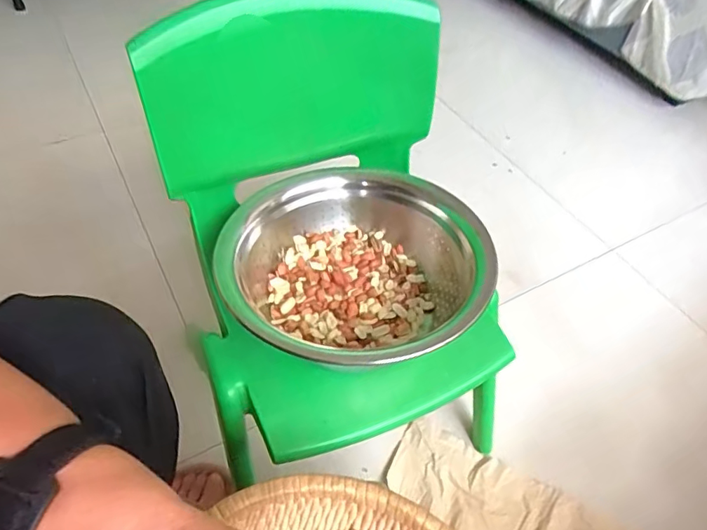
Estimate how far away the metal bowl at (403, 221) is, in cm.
50.1
